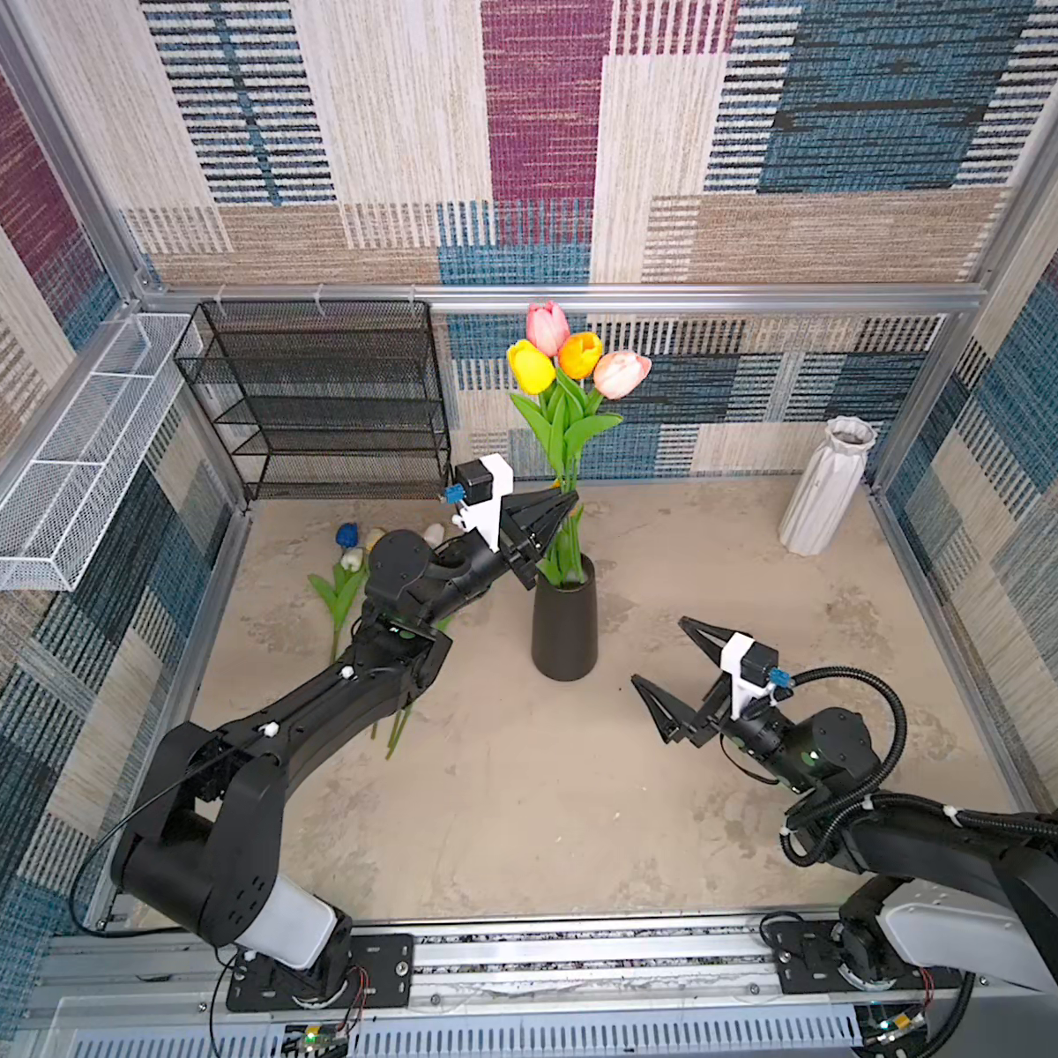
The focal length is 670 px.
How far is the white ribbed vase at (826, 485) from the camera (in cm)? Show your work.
Endpoints: (798, 553), (853, 417)
Real size: about 23.6 cm
Size in pixels = sqrt((853 - 798)^2 + (553 - 417)^2) = 147 px
Depth = focal length * real size / size in pixels = 670 * 23.6 / 147 = 107.6 cm
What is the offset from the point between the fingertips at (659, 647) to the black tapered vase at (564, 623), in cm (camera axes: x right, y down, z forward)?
-10.0, -0.9, 15.9
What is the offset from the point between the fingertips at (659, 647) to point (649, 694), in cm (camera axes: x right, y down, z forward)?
-1.5, 4.7, -2.5
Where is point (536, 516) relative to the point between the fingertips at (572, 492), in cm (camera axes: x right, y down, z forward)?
-3.8, 2.7, -3.7
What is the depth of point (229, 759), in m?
0.477
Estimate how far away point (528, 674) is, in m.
0.997
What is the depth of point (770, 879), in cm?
81.1
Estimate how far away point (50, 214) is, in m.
0.801
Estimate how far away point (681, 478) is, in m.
1.290
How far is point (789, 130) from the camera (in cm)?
82.3
